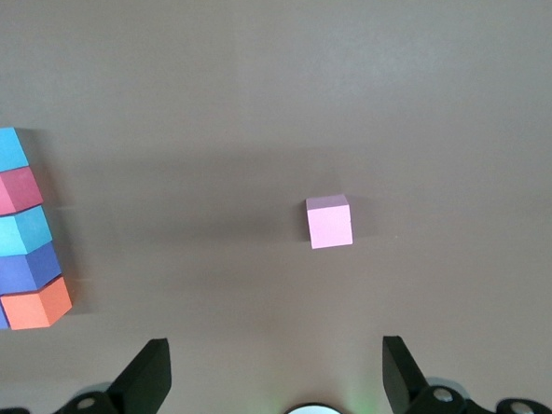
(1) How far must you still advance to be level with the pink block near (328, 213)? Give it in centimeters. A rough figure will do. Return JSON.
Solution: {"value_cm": 35}
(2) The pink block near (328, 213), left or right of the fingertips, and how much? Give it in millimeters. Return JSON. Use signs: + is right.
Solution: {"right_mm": 54}
